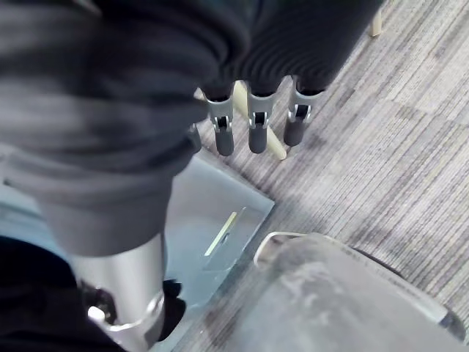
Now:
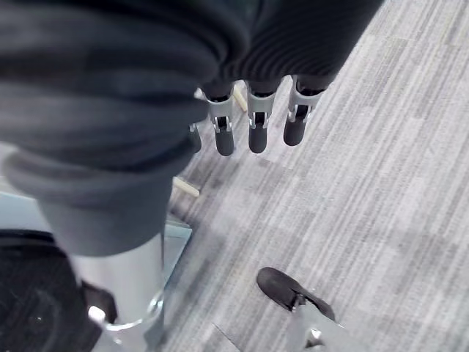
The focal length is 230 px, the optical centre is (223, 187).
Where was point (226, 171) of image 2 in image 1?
[331, 126]
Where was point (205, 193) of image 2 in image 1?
[295, 155]
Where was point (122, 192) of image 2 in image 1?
on the gripper
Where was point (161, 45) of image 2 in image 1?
on the gripper
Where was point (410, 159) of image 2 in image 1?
out of view
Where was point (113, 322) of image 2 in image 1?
on the gripper
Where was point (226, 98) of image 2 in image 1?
on the gripper
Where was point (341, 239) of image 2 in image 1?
out of view
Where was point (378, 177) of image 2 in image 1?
out of view
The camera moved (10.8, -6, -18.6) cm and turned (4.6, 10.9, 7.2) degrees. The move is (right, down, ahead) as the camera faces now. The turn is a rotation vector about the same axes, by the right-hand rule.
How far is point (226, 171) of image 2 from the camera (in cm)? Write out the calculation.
In image 1: (331, 126)
Lens distortion: small
Corrected for the turn = (331, 126) rotated by (-4.6, -10.9, -7.2) degrees = (274, 139)
Parallax in x = 274 - 226 = 48 px
Pixels from centre = 274 - 223 = 51 px
Depth = (focal length * move right - pixels from centre * move ahead) / parallax = (230 * 10.8 - 51 * (-18.6)) / 48 = (2484 - (-948.6)) / 48 = 3432.6 / 48 = 71.5 cm
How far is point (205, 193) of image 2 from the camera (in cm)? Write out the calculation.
In image 1: (295, 155)
Lens distortion: small
Corrected for the turn = (295, 155) rotated by (-4.6, -10.9, -7.2) degrees = (246, 169)
Parallax in x = 246 - 205 = 41 px
Pixels from centre = 246 - 223 = 23 px
Depth = (focal length * move right - pixels from centre * move ahead) / parallax = (230 * 10.8 - 23 * (-18.6)) / 41 = (2484 - (-427.8)) / 41 = 2911.8 / 41 = 71.0 cm
